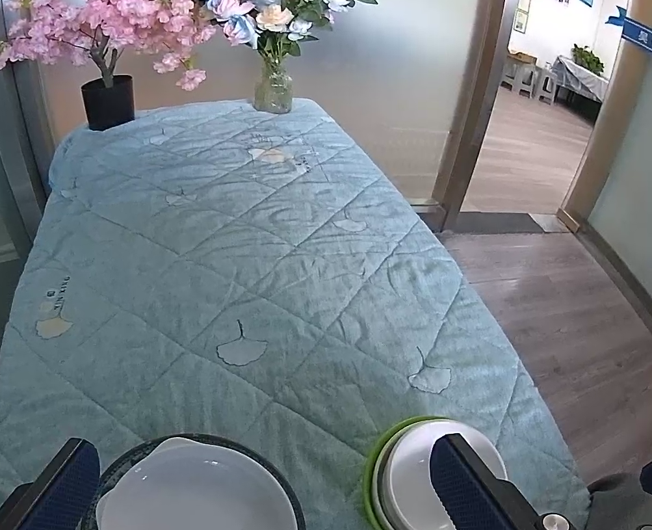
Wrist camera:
Measure how far the dark blue plate at [284, 485] and the black pot at [108, 99] are from each other. Answer: ~33.9 in
Is the black pot at [108, 99] in front of the dark blue plate at [284, 485], as seen from the camera? Reply YES or NO. Answer: NO
Let me know the depth of the spot at [553, 124]. Answer: ~144.9 in
Quick one: how much further out is the spot at [350, 237] than the white handled dish at [197, 528]? Answer: ~12.2 in
Judging by depth only, is the spot at [288, 69] nearer to the viewer than the spot at [42, 39]? Reply YES or NO. Answer: NO
How far does the spot at [73, 209] lie from the point of view of this shot? Answer: ~21.0 in
Of the two, the spot at [344, 308] and the spot at [407, 466], which is closest to the camera? Answer: The spot at [407, 466]
